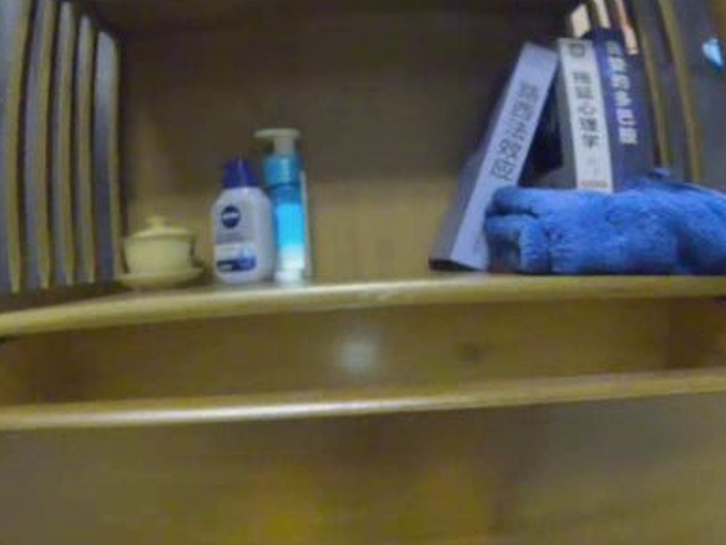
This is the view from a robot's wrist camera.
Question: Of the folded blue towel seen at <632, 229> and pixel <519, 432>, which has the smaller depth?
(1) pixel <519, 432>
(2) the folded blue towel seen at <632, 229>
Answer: (1)

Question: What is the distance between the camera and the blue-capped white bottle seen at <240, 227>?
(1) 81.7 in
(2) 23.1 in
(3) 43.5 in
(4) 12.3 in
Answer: (2)

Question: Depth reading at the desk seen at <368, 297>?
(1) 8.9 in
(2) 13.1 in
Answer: (2)

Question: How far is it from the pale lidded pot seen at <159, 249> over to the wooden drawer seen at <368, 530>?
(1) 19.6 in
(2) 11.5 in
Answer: (1)

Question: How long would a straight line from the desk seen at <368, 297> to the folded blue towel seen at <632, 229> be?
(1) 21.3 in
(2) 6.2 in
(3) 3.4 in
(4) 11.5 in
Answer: (2)

